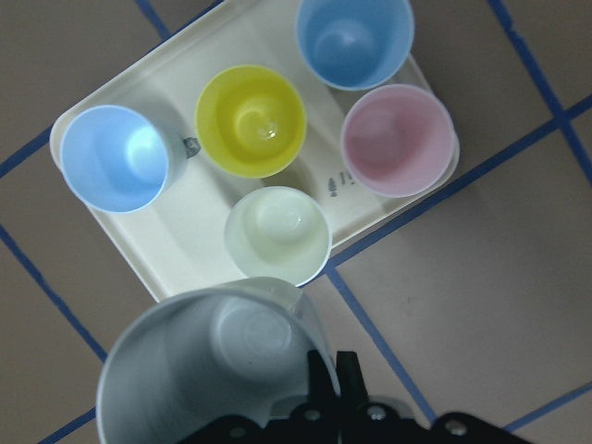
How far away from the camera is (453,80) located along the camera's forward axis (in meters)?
0.36

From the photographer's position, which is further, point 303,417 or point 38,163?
point 38,163

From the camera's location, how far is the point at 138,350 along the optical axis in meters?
0.16

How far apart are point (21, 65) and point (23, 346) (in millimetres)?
263

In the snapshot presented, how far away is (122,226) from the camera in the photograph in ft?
1.29

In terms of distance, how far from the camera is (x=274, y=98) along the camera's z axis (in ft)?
1.06

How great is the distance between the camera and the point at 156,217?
0.39m

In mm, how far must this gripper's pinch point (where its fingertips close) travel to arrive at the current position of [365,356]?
266

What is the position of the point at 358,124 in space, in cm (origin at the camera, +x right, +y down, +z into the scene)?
(4.6, -7.7, 33.2)

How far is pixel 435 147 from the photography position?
303mm

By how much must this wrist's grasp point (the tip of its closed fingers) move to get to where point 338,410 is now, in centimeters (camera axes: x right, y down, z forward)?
(-0.1, -0.5, -4.0)

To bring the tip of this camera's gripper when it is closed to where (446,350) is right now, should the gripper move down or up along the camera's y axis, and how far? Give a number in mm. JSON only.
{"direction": "down", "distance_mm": 63}

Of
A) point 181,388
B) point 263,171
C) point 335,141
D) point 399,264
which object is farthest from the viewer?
point 399,264

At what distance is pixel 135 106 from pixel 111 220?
105 millimetres

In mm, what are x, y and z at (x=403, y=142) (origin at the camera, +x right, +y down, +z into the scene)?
(83, -64, 340)

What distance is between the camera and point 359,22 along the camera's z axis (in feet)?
1.06

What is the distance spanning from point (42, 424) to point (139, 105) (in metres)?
0.34

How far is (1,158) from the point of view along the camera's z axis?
1.253 feet

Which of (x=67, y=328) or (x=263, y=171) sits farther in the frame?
(x=67, y=328)

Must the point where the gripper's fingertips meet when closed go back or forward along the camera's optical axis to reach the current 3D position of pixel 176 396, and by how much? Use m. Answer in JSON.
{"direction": "forward", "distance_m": 0.022}

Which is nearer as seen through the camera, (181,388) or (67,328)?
(181,388)

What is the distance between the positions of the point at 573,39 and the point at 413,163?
18.1 centimetres

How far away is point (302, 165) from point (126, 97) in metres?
0.16

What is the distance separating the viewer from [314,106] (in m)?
0.36

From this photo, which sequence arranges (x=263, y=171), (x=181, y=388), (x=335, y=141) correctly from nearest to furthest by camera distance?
(x=181, y=388) < (x=263, y=171) < (x=335, y=141)

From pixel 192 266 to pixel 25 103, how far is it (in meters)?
0.20

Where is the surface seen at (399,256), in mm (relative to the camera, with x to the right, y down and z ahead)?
(92, 30, 391)
